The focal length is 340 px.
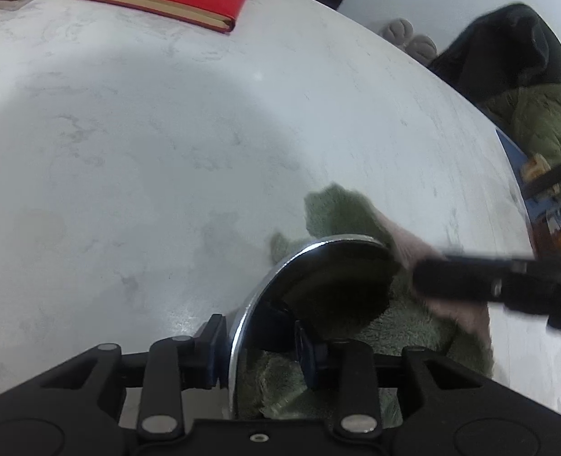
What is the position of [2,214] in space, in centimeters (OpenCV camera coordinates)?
(-15.1, -1.0, 13.8)

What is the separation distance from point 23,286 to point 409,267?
18.7cm

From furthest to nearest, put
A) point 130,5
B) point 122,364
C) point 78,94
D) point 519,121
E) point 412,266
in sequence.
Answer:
point 519,121 → point 130,5 → point 78,94 → point 412,266 → point 122,364

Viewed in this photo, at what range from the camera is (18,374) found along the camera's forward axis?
4.33 inches

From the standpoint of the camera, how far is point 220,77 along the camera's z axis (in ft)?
0.85

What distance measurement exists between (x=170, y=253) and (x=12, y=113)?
15.1 cm

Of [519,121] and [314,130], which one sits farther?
[519,121]

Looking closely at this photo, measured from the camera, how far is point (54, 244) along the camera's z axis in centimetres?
14.7

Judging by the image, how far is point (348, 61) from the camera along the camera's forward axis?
377mm

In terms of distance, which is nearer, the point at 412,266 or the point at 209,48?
the point at 412,266

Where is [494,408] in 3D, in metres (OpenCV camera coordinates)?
(0.048, 0.038, 0.055)

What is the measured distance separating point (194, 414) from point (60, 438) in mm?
104

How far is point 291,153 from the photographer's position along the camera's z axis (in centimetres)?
25.0

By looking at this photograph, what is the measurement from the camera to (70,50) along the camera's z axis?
0.680 feet

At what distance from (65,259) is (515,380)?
39.5 cm

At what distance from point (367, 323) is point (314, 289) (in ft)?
0.11

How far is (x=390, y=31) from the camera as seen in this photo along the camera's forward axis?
5.582 ft

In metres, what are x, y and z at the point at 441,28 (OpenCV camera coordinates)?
(0.979, -1.206, 1.609)

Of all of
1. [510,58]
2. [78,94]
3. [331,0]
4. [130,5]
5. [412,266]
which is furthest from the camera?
[331,0]

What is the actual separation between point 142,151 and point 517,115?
0.96 metres

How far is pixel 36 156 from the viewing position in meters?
0.16

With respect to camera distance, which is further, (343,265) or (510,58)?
(510,58)

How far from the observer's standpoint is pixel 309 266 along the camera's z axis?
145mm
